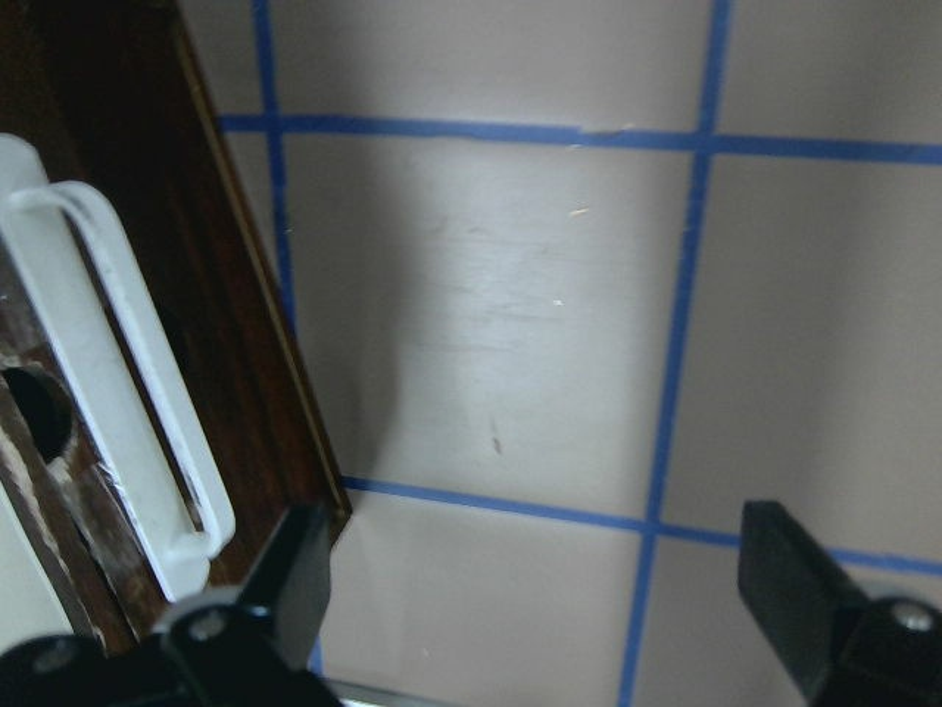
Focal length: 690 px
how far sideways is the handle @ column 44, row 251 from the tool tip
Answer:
Seen from the wrist camera, the handle @ column 44, row 251 is offset from the fingertips by 18 cm left.
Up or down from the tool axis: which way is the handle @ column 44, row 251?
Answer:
To aim directly at the handle @ column 44, row 251, the end effector must shift, in its own frame, up.
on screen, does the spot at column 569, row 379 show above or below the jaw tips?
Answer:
In the image, the spot at column 569, row 379 is above the jaw tips.
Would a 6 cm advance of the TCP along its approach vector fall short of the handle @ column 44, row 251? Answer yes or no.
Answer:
yes
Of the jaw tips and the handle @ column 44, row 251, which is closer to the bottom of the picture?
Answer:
The jaw tips are nearer the bottom of the picture than the handle @ column 44, row 251.
